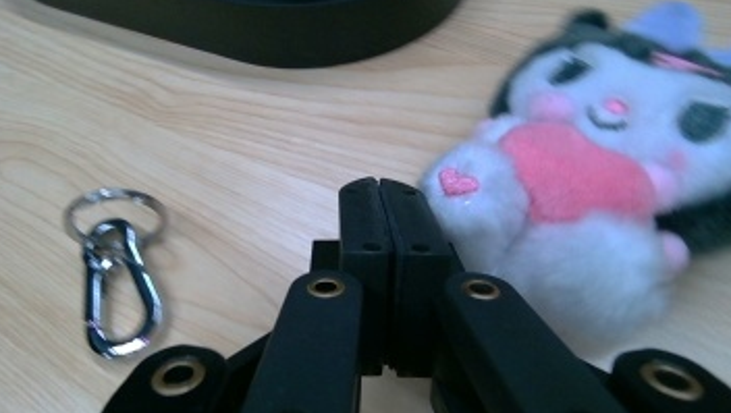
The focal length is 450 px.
Query: Give me the range from the camera to the plush toy near (615, 150). Use meters. Number only.
Result: 0.115
Query: Depth estimate for the spot at pixel (443, 86), please. Use meters. Number only.
Result: 0.182
Query: Would the small metal key clip near (113, 264) be farther from the viewpoint than the spot at pixel (113, 90)? (Y/N)
Result: N.
Query: Which one's further back, the spot at pixel (144, 206) or the spot at pixel (266, 318)?
Result: spot at pixel (144, 206)
Query: What distance separates the spot at pixel (171, 50) from the camera in meters? Number only.
Result: 0.211
